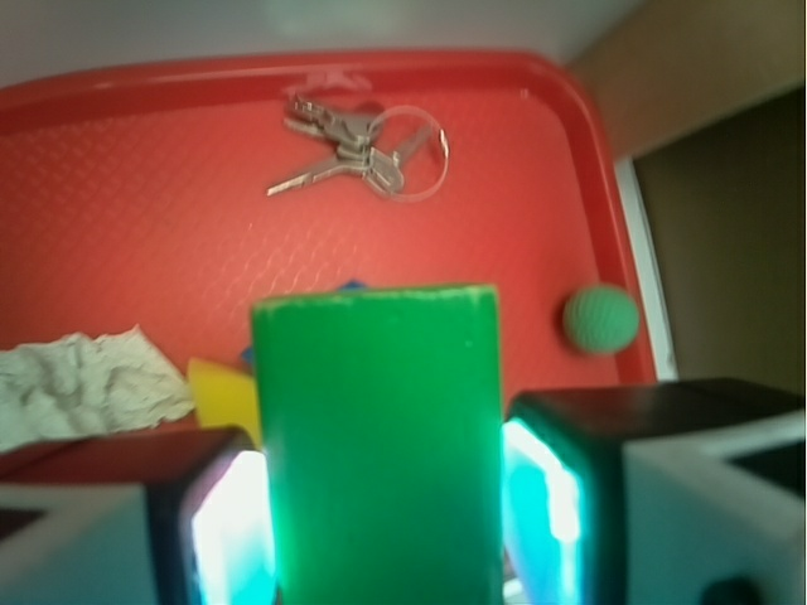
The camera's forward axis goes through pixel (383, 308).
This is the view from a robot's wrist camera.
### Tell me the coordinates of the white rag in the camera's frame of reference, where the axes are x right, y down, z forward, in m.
(-0.148, 0.038, 0.190)

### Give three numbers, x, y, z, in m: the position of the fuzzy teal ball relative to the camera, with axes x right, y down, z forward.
(0.122, 0.004, 0.230)

